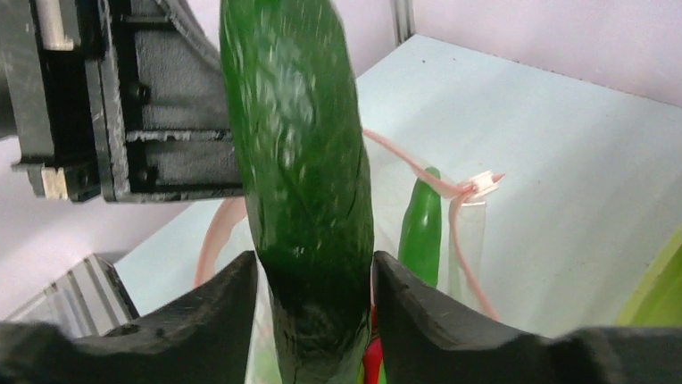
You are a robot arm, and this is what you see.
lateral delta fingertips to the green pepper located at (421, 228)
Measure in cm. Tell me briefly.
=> 5 cm right, approximately.
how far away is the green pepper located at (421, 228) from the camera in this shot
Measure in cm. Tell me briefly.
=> Somewhere near 19 cm.
